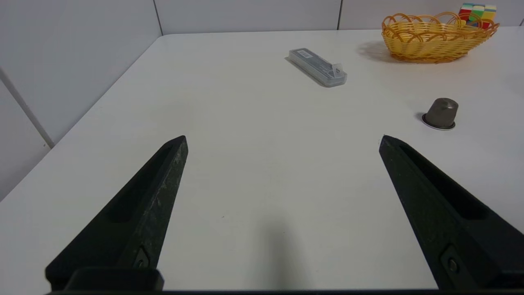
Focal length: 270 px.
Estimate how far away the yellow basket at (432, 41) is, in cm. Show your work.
Actual size ~ 16.7 cm
Edge pixels: (383, 39), (491, 36)
Apparent size = sqrt((491 - 383)**2 + (39 - 36)**2) = 108 px
Depth = focal length * actual size / apparent size = 270 * 16.7 / 108 = 41.8 cm
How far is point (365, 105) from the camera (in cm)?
35.1
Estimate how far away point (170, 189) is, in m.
0.099
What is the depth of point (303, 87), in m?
0.392
